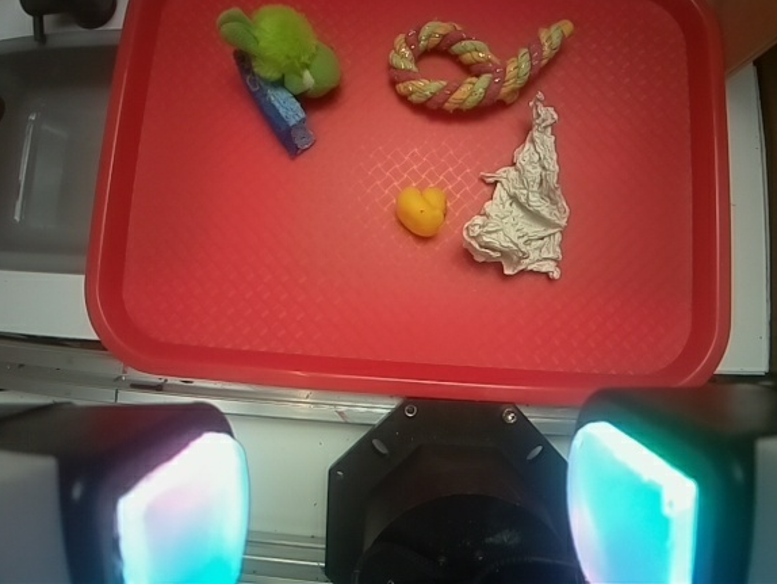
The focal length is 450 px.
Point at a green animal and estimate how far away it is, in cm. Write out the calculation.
Position in the image: (282, 45)
Edge pixels: (256, 71), (308, 22)
Span in the image = √((308 - 256)² + (71 - 22)²) = 71 px
Real span ≈ 4.4 cm
Distance from the camera = focal length · real span / span in the image = 450 · 4.4 / 71 = 27.9 cm
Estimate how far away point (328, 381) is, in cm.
27.4
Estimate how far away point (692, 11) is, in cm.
28.8
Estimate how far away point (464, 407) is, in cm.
27.0
